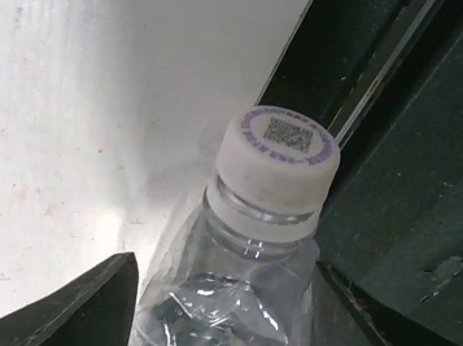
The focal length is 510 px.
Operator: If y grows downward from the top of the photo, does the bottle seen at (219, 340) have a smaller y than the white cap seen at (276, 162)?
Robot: No.
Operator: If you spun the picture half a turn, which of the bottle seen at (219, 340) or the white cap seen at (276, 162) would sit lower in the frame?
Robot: The white cap.
